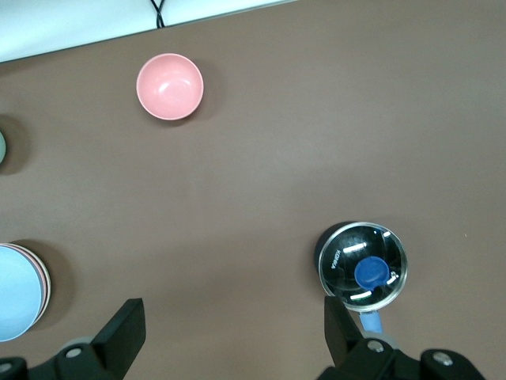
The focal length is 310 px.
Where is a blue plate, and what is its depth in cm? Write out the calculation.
Position in the image: (14, 291)
Opposite edges: (21, 254), (21, 334)
Apparent size = 334 - 254 = 80 px
Real size ~ 16.3 cm
Distance = focal length * real size / apparent size = 310 * 16.3 / 80 = 63.2 cm
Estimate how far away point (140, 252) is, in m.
0.670
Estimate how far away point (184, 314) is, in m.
0.667
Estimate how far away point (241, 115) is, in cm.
66.4
